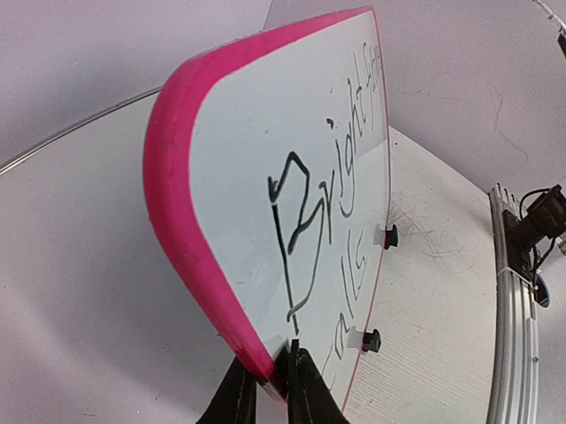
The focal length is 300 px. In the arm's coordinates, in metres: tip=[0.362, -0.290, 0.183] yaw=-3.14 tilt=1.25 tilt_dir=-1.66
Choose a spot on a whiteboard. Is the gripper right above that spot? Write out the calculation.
Whiteboard: at (266, 155)
Going straight down, the gripper lands at: (276, 358)
Error right in the image ≈ -0.019 m
Error up in the image ≈ 0.031 m
Image right, in the arm's axes = (cos(yaw), sin(yaw)) = (cos(-3.14), sin(-3.14)) = (-1.000, -0.002)
Image up, in the arm's axes = (-sin(yaw), cos(yaw)) = (0.002, -1.000)
Move = error right × image right + error up × image up = -0.019 × (-1.000, -0.002) + 0.031 × (0.002, -1.000) = (0.019, -0.031) m
New position = tip + move = (0.362, -0.290) + (0.019, -0.031) = (0.381, -0.321) m
Length of the move = √(0.019² + (-0.031)²) = 0.036 m
Lined up (within 0.02 m)? 0.036 ≥ 0.02, so no
